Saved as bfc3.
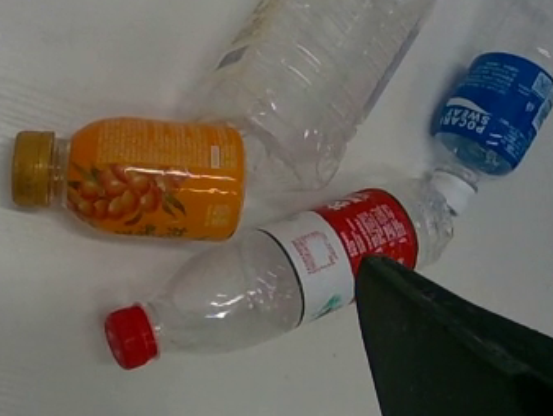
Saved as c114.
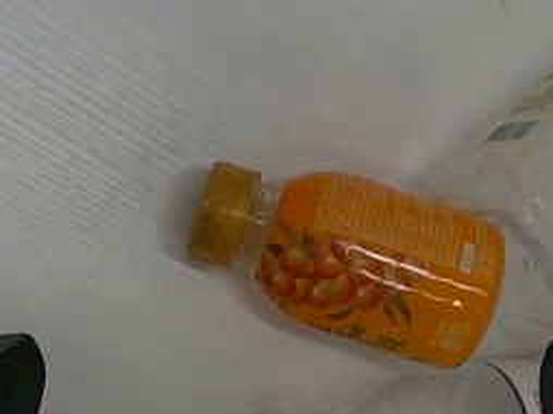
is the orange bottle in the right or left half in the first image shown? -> left
